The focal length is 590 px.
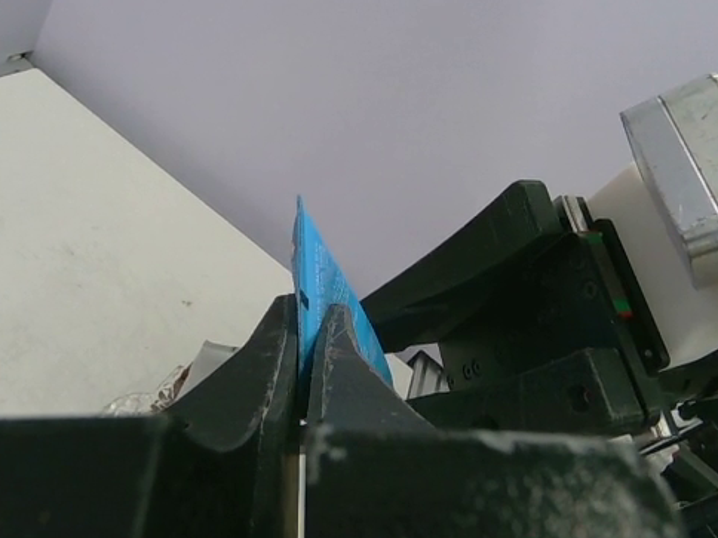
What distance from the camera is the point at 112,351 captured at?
22.83 inches

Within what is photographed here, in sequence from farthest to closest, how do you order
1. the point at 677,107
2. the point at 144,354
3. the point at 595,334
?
the point at 144,354 > the point at 595,334 > the point at 677,107

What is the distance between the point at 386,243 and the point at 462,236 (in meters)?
0.636

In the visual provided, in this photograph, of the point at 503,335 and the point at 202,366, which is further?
the point at 202,366

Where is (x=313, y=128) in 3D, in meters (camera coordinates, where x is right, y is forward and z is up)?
(-0.062, 0.781, 0.190)

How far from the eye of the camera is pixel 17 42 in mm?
779

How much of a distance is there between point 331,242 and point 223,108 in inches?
9.60

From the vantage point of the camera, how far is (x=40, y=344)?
21.09 inches

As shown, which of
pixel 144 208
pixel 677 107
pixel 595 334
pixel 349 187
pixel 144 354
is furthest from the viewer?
pixel 349 187

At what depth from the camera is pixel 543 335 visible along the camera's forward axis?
0.198 metres

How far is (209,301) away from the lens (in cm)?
71.3

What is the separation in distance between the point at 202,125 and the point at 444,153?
343 millimetres

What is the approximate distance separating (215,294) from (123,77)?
0.354 meters

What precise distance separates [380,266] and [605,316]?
0.685 meters

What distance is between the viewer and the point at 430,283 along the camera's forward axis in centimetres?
20.8

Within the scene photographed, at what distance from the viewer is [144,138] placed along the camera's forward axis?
0.849 m

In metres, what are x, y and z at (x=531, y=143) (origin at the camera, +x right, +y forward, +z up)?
(0.214, 0.727, 0.156)

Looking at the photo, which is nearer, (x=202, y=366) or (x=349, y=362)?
(x=349, y=362)

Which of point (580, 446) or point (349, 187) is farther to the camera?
point (349, 187)

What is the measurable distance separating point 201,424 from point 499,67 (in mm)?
699

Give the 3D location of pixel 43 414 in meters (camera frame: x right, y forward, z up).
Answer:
(-0.276, 0.499, -0.127)

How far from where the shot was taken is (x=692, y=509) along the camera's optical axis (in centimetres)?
79.7

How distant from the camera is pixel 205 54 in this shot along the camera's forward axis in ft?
2.512
